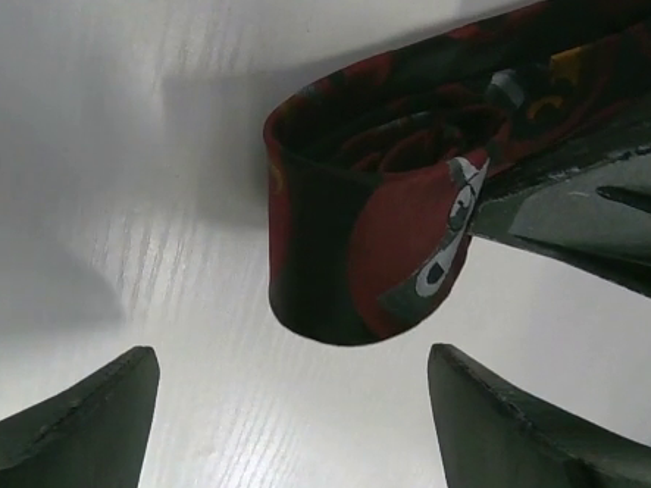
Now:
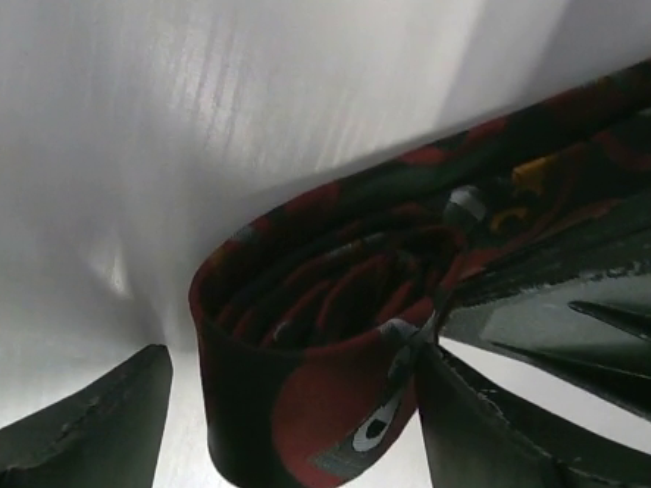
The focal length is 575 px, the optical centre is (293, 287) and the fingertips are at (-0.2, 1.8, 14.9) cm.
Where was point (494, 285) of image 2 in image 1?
[522, 176]
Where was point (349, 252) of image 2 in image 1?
[397, 126]
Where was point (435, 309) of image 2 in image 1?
[489, 158]
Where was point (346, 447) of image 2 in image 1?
[409, 289]
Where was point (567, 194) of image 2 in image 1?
[601, 87]
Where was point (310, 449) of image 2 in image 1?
[377, 288]
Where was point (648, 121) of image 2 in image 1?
out of view
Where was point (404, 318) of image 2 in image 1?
[467, 158]
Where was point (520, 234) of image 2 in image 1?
[554, 127]
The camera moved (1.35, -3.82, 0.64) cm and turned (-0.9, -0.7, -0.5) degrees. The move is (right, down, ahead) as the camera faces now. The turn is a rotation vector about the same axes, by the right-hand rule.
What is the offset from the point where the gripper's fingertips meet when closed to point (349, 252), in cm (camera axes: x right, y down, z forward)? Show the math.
In image 1: (397, 126)
Lens distortion: small
With the camera's turn undone = (397, 126) rotated by (0.9, 0.7, 0.5) degrees = (406, 117)
Parallax in y = 117 - 252 = -135 px
Pixels from centre = 117 - 287 = -170 px
Depth = (focal length * move down - pixels from centre * move ahead) / parallax = (575 * (-3.82) - (-170) * 0.64) / (-135) = (-2196.5 - (-108.8)) / (-135) = -2087.7 / (-135) = 15.5 cm
Right of the camera = (x - centre x) * depth / focal length = (349 - 293) * 15.5 / 575 = 1.5 cm
Down from the camera = (y - centre y) * depth / focal length = (252 - 287) * 15.5 / 575 = -0.9 cm
From the fingertips = (right, down, depth) - fingertips = (1.5, -0.9, 15.5) - (-0.2, 1.8, 14.9) = (1.7, -2.7, 0.6) cm
Between the fingers? no
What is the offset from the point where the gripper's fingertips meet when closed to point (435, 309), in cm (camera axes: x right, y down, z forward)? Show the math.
In image 1: (489, 158)
Lens distortion: small
With the camera's turn undone = (489, 158) rotated by (0.9, 0.7, 0.5) degrees = (499, 150)
Parallax in y = 150 - 309 = -159 px
Pixels from centre = 150 - 287 = -137 px
Depth = (focal length * move down - pixels from centre * move ahead) / parallax = (575 * (-3.82) - (-137) * 0.64) / (-159) = (-2196.5 - (-87.68)) / (-159) = -2108.82 / (-159) = 13.3 cm
Right of the camera = (x - centre x) * depth / focal length = (435 - 293) * 13.3 / 575 = 3.3 cm
Down from the camera = (y - centre y) * depth / focal length = (309 - 287) * 13.3 / 575 = 0.5 cm
From the fingertips = (right, down, depth) - fingertips = (3.3, 0.5, 13.3) - (-0.2, 1.8, 14.9) = (3.5, -1.3, -1.6) cm
Between the fingers? no
